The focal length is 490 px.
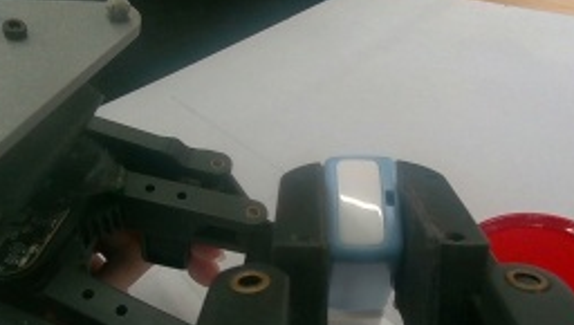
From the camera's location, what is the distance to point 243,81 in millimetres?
453

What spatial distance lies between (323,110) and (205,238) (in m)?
0.235

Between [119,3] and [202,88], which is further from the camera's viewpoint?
[202,88]

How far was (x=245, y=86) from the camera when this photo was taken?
44.3 centimetres

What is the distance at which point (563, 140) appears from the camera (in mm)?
288

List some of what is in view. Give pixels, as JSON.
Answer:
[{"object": "small stamp", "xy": [357, 229]}]

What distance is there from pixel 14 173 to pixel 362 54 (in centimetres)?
36.6

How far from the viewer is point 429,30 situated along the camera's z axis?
453 mm

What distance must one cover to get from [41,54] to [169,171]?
6.7 centimetres

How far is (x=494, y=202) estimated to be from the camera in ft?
0.854

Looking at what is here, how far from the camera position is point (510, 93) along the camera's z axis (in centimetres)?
34.1

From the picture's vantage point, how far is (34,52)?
4.14 inches

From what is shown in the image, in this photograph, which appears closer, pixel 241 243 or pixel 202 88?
pixel 241 243

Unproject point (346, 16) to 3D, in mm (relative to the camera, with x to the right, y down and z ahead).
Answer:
(64, -156, 522)

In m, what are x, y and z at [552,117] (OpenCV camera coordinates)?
(0.173, -0.029, 0.308)

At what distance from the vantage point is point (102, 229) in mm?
155

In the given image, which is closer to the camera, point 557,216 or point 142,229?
point 142,229

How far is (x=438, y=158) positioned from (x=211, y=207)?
0.626 ft
